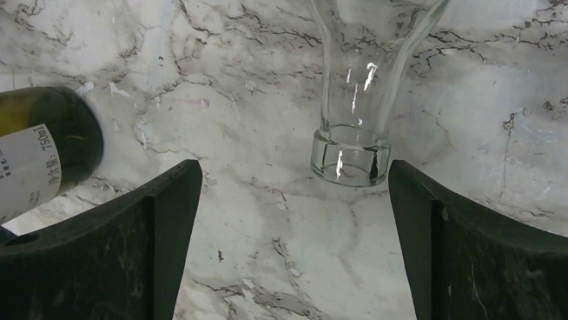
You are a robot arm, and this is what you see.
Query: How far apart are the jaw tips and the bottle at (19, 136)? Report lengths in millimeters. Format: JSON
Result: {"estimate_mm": 166}
